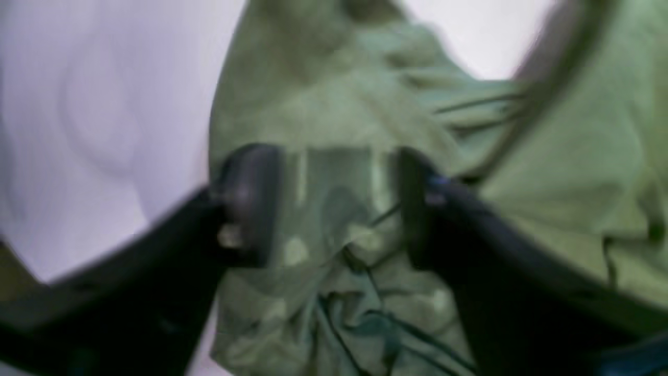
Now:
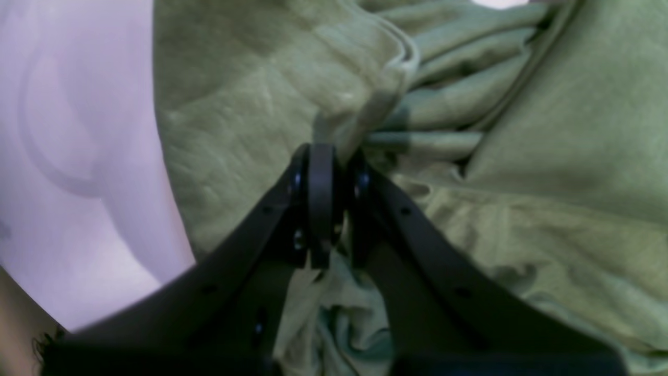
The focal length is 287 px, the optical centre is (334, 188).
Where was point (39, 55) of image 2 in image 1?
[93, 53]
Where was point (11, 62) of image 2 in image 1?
[63, 56]
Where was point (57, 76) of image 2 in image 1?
[107, 73]
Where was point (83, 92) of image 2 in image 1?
[130, 89]
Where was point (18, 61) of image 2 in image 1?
[70, 56]
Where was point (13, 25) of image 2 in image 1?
[71, 25]
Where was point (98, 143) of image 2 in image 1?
[136, 134]
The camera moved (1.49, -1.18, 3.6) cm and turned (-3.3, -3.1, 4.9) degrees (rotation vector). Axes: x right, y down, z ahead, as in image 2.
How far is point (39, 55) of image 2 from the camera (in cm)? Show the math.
In image 1: (93, 53)
Lens distortion: too large to triangulate
Depth ≈ 19.2 cm
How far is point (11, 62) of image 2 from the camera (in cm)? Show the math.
In image 1: (63, 56)
Lens distortion: too large to triangulate
Depth ≈ 20.1 cm
